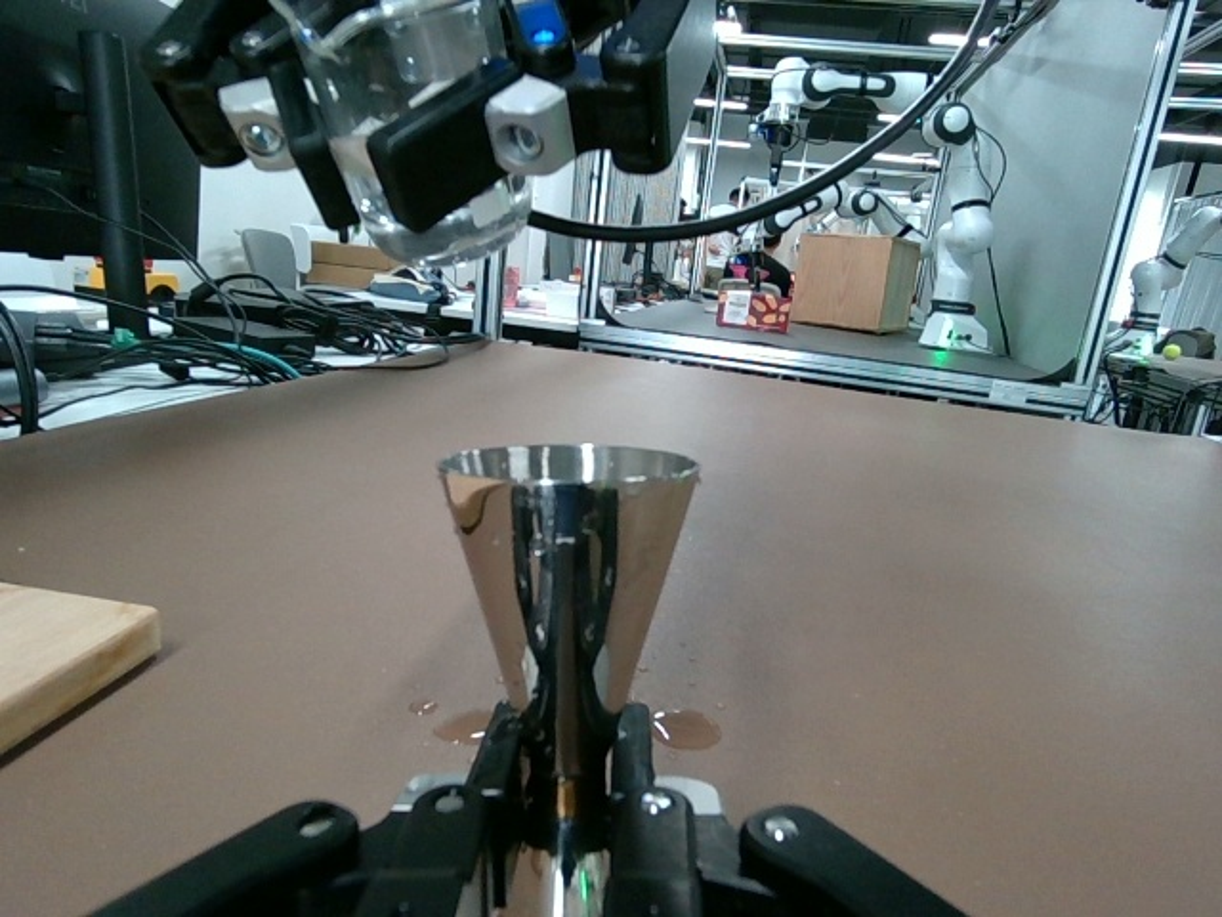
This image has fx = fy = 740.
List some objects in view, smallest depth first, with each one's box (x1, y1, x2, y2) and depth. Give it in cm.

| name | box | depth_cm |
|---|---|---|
| light wooden board | [0, 583, 160, 753] | 24.5 |
| black computer monitor | [0, 0, 200, 308] | 79.2 |
| brown cardboard box | [790, 235, 920, 332] | 273.5 |

